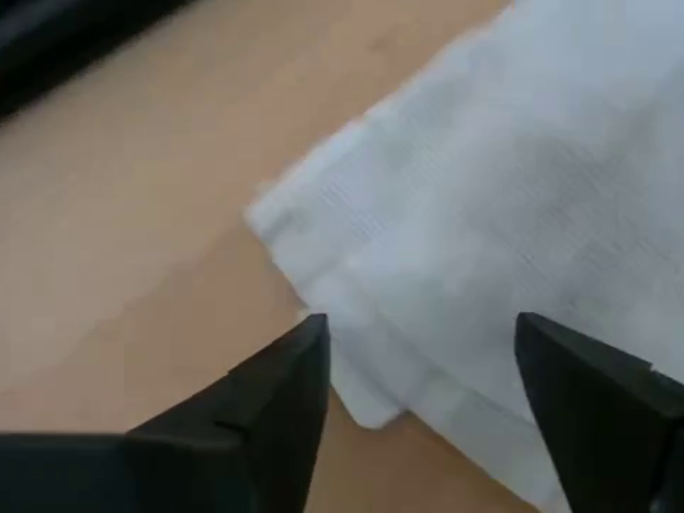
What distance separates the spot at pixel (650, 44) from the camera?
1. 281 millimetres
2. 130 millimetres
2

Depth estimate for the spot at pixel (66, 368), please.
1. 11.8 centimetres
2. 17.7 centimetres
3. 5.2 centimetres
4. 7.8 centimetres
1

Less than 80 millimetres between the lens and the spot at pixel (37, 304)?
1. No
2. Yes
1

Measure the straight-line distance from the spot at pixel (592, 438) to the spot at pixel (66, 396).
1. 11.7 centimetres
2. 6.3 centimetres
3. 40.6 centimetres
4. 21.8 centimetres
1

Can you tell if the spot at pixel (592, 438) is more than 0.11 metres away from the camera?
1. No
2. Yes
1

